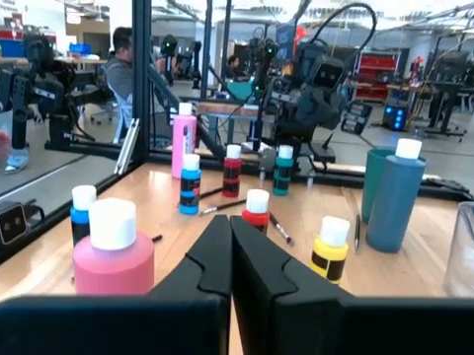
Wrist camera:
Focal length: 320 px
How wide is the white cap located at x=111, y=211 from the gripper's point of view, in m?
0.026m.
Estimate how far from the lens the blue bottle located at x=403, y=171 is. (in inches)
16.8in.
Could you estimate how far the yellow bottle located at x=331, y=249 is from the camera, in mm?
327mm.
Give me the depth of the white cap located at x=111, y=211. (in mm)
188mm.
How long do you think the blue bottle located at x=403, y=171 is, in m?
0.164m.
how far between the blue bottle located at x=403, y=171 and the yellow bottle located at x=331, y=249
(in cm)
18.8cm.
